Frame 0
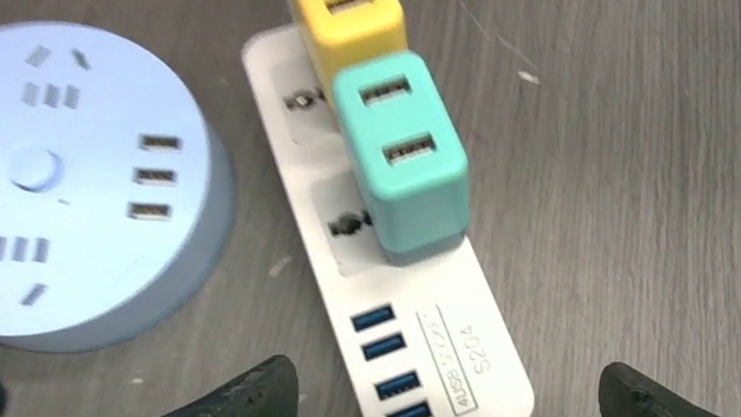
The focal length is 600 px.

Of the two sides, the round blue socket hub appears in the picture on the left.
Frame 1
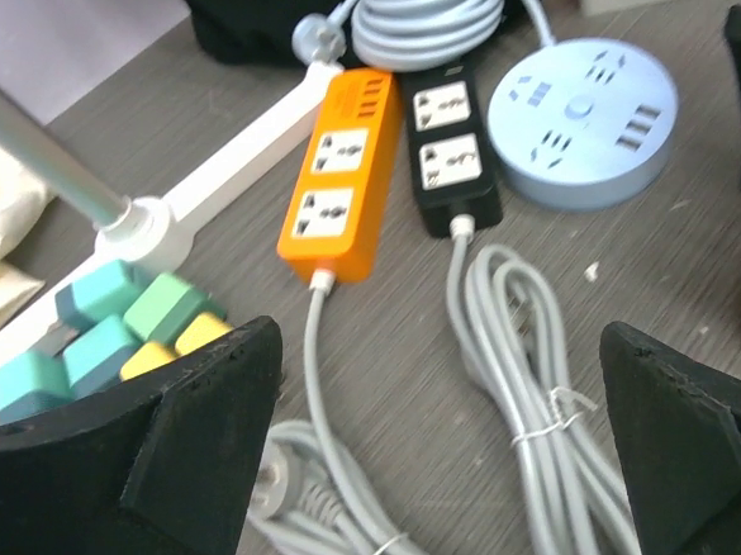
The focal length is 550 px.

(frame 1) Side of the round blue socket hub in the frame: right.
